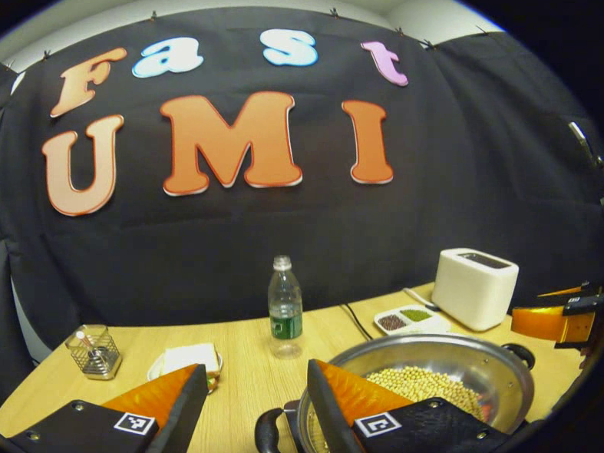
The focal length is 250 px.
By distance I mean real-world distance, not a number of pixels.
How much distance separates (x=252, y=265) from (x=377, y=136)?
565 millimetres

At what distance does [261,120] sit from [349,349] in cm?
60.1

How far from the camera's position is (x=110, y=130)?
0.464m

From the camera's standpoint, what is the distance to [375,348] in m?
0.274

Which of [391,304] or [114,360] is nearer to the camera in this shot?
[114,360]

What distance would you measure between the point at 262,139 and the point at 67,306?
0.878 metres

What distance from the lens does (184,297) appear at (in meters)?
0.596

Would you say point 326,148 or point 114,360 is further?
point 326,148

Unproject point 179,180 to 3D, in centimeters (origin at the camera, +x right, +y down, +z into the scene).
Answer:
(-29.8, -13.6, 54.9)

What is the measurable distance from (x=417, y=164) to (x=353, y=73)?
38.9 centimetres

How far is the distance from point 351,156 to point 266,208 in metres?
0.294

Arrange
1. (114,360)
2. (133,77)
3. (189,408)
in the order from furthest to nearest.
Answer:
(133,77) → (114,360) → (189,408)

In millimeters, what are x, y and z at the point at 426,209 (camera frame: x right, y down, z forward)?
(425, -73, 759)

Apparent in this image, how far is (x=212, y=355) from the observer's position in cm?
34.4

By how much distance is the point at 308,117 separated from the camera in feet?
2.013

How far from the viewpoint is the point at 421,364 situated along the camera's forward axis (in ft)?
0.909

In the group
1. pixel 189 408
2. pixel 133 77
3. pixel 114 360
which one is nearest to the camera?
pixel 189 408

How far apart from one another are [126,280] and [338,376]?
67.4 centimetres

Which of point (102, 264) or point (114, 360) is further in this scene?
point (102, 264)

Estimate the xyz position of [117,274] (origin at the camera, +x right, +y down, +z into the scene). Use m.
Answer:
(-0.510, 0.146, 0.533)

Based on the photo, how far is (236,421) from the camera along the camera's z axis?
0.226 metres

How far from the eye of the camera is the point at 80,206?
0.472 metres

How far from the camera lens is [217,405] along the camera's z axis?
0.849ft
